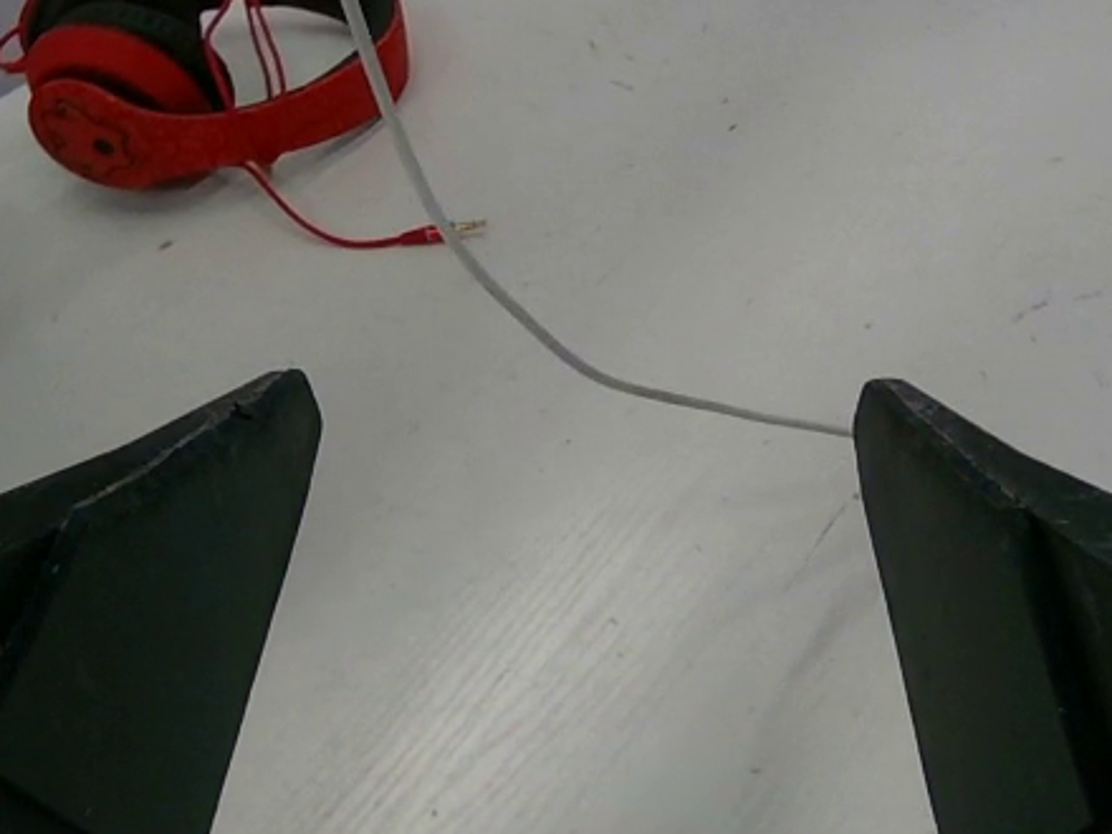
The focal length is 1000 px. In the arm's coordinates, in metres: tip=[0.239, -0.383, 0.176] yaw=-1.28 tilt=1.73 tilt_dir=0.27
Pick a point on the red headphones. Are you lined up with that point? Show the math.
Red headphones: pixel (132, 107)
Where the gripper would land if it went straight down: (671, 809)
Error right in the image ≈ -0.221 m
Error up in the image ≈ 0.274 m
Image right, in the arm's axes = (cos(yaw), sin(yaw)) = (cos(-1.28), sin(-1.28)) = (0.287, -0.958)
Image up, in the arm's axes = (-sin(yaw), cos(yaw)) = (0.958, 0.287)
Move = error right * image right + error up * image up = -0.221 * (0.287, -0.958) + 0.274 * (0.958, 0.287) = (0.199, 0.290) m
Goal = tip + move = (0.239, -0.383) + (0.199, 0.290) = (0.438, -0.093) m
Distance to move = sqrt(0.199^2 + 0.290^2) = 0.352 m
Lined up (within 0.02 m)? 0.352 >= 0.02, so no
